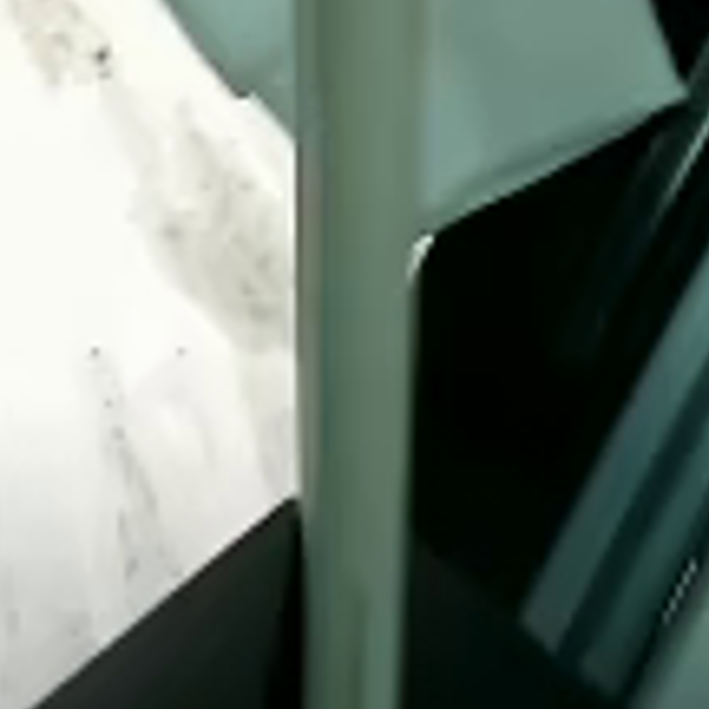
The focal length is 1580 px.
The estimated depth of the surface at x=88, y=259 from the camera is 0.392m.
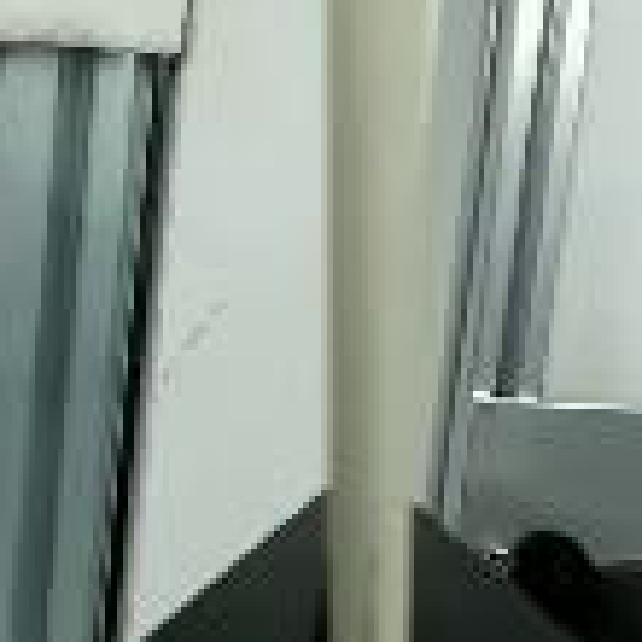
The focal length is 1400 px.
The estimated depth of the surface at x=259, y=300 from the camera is 0.337m.
